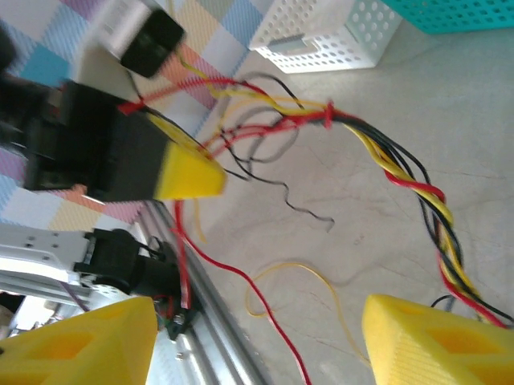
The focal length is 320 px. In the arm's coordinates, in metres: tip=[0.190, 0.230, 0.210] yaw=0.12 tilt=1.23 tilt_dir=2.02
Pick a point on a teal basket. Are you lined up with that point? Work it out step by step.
Teal basket: at (436, 16)
Spot straight below the gripper: (462, 377)
Error right in the picture ≈ 0.100 m, ignoring height (the point only appears left of the landing spot because of the viewpoint)
Error up in the picture ≈ 0.300 m
Picture right, in the arm's axes = (cos(yaw), sin(yaw)) = (cos(0.12), sin(0.12)) = (0.993, 0.120)
Picture up, in the arm's axes = (-sin(yaw), cos(yaw)) = (-0.120, 0.993)
Move = error right · picture right + error up · picture up = 0.100 · (0.993, 0.120) + 0.300 · (-0.120, 0.993) = (0.063, 0.310) m
New position = tip + move = (0.190, 0.230) + (0.063, 0.310) = (0.253, 0.540) m
Length of the move = √(0.063² + 0.310²) = 0.316 m
Lined up (within 0.02 m)? 0.316 ≥ 0.02, so no
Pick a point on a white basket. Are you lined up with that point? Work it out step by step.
White basket: at (303, 35)
Spot straight below the gripper: (462, 377)
Error right in the picture ≈ -0.022 m
Error up in the picture ≈ 0.364 m
Picture right, in the arm's axes = (cos(yaw), sin(yaw)) = (cos(0.12), sin(0.12)) = (0.993, 0.120)
Picture up, in the arm's axes = (-sin(yaw), cos(yaw)) = (-0.120, 0.993)
Move = error right · picture right + error up · picture up = -0.022 · (0.993, 0.120) + 0.364 · (-0.120, 0.993) = (-0.066, 0.359) m
New position = tip + move = (0.190, 0.230) + (-0.066, 0.359) = (0.124, 0.589) m
Length of the move = √((-0.066)² + 0.359²) = 0.365 m
Lined up (within 0.02 m)? 0.365 ≥ 0.02, so no
